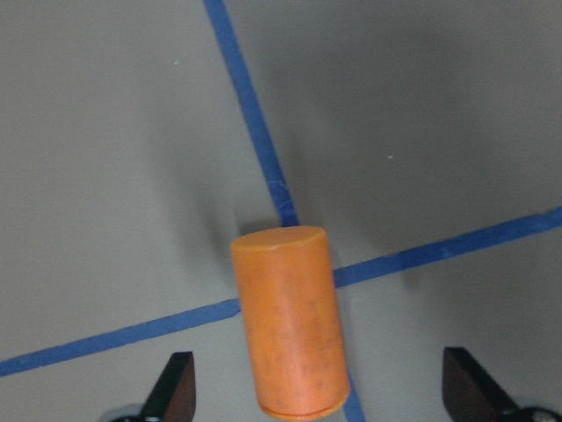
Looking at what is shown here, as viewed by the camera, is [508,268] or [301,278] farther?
[508,268]

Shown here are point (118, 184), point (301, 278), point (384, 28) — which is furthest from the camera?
point (118, 184)

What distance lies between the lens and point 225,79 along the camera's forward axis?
0.21 meters

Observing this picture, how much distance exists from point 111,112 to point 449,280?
0.20 m

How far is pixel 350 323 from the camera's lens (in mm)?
220

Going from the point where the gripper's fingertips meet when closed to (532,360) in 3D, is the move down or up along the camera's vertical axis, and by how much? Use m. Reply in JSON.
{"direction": "down", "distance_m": 0.020}

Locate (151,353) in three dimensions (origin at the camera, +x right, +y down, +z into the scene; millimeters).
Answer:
(-75, 80, 232)

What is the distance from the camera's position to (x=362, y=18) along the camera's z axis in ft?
0.66

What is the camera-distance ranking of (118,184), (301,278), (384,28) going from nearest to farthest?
(301,278) → (384,28) → (118,184)

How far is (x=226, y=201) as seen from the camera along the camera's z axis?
0.22m

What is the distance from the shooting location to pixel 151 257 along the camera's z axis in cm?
22.6

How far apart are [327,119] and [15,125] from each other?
0.560 feet

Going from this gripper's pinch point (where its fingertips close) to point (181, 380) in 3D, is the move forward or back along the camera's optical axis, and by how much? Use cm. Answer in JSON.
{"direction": "back", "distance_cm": 3.2}

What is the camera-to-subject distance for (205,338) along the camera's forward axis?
0.23 metres

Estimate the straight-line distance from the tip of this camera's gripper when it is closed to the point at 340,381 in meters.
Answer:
0.04

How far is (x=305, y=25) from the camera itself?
0.20 meters

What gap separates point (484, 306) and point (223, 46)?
0.19 meters

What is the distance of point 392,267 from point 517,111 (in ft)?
0.32

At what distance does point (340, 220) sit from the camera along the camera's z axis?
8.41 inches

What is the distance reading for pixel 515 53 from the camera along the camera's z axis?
19.6 centimetres

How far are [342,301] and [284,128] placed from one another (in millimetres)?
97

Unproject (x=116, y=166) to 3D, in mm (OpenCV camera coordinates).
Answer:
(-91, -25, 222)

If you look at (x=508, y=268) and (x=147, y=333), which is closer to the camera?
(x=508, y=268)

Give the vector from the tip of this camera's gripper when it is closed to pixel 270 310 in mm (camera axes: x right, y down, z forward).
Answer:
(-18, -14, 19)

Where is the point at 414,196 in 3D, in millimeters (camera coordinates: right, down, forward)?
(67, -8, 208)

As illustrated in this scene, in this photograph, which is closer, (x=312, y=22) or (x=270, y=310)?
(x=270, y=310)

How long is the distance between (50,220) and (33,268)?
0.03 metres
